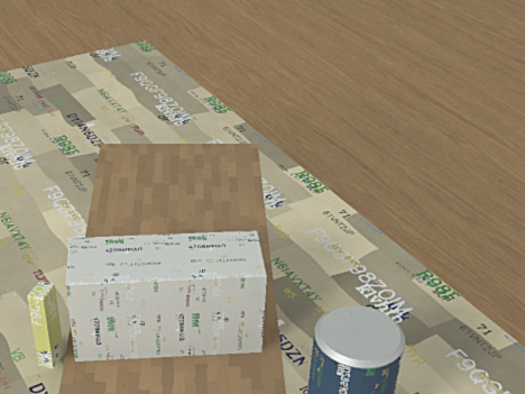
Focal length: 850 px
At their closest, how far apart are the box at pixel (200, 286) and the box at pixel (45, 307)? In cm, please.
1.1 centimetres.
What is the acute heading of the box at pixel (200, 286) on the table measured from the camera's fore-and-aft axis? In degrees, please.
81 degrees.
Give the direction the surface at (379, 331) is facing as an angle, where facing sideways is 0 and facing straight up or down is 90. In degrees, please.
90 degrees.
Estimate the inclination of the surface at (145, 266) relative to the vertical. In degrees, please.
90 degrees.
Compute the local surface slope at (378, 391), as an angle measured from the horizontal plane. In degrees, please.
90 degrees.
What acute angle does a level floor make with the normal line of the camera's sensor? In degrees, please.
34 degrees.
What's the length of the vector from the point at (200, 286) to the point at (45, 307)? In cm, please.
14.0 centimetres.
